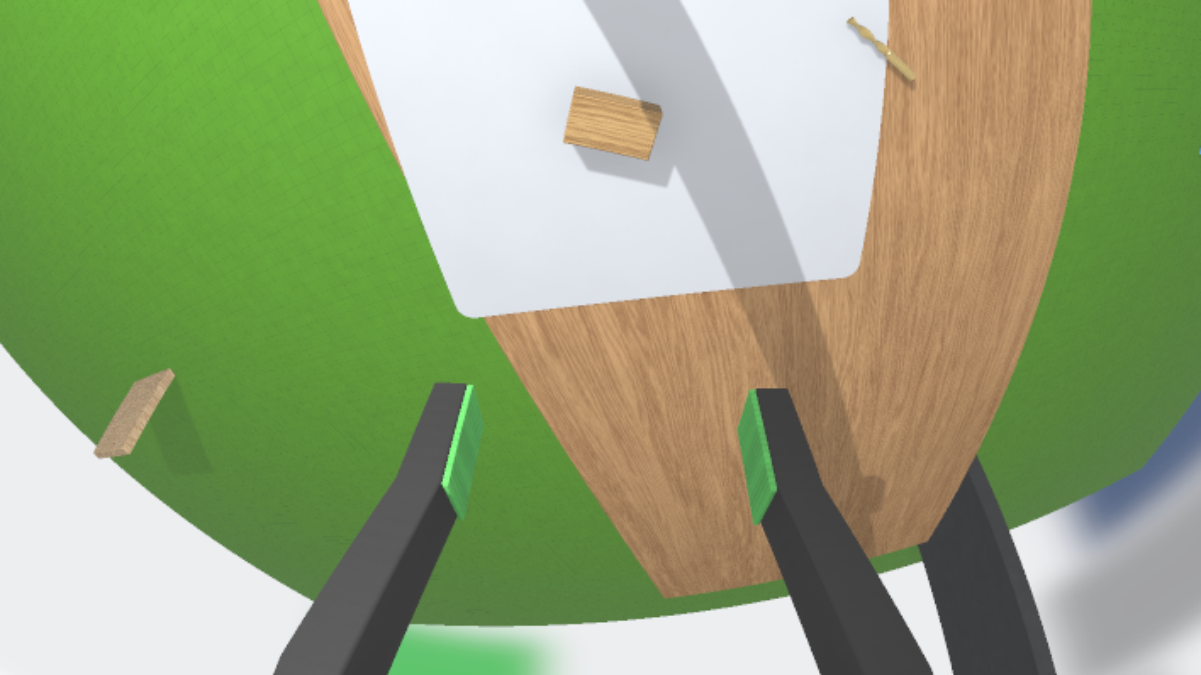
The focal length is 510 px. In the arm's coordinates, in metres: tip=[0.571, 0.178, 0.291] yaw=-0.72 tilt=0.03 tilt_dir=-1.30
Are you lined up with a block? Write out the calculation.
Block: at (613, 122)
Where the gripper would land: (605, 76)
Error right in the image ≈ 0.005 m
Error up in the image ≈ -0.027 m
Image right, in the arm's axes = (cos(yaw), sin(yaw)) = (cos(-0.72), sin(-0.72)) = (0.752, -0.659)
Image up, in the arm's axes = (-sin(yaw), cos(yaw)) = (0.659, 0.752)
Move = error right × image right + error up × image up = 0.005 × (0.752, -0.659) + (-0.027) × (0.659, 0.752) = (-0.014, -0.024) m
Goal = tip + move = (0.571, 0.178) + (-0.014, -0.024) = (0.557, 0.154) m
Length of the move = √((-0.014)² + (-0.024)²) = 0.028 m
Lined up (within 0.02 m)? 0.028 ≥ 0.02, so no
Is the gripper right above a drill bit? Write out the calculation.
Drill bit: at (884, 50)
Where the gripper would land: (605, 76)
Error right in the image ≈ 0.203 m
Error up in the image ≈ 0.041 m
Image right, in the arm's axes = (cos(yaw), sin(yaw)) = (cos(-0.72), sin(-0.72)) = (0.752, -0.659)
Image up, in the arm's axes = (-sin(yaw), cos(yaw)) = (0.659, 0.752)
Move = error right × image right + error up × image up = 0.203 × (0.752, -0.659) + 0.041 × (0.659, 0.752) = (0.180, -0.103) m
Goal = tip + move = (0.571, 0.178) + (0.180, -0.103) = (0.751, 0.075) m
Length of the move = √(0.180² + (-0.103)²) = 0.207 m
Lined up (within 0.02 m)? 0.207 ≥ 0.02, so no
